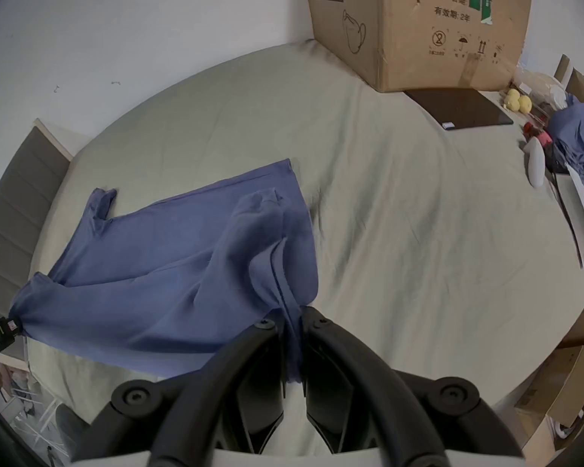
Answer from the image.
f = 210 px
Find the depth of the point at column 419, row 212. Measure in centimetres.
about 25.2 cm
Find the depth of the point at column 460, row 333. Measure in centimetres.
about 18.1 cm
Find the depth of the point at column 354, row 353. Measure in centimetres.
about 6.7 cm
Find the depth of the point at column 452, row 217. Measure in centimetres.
about 23.9 cm
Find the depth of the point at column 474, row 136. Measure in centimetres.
about 28.8 cm
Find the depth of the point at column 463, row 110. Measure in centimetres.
about 32.3 cm
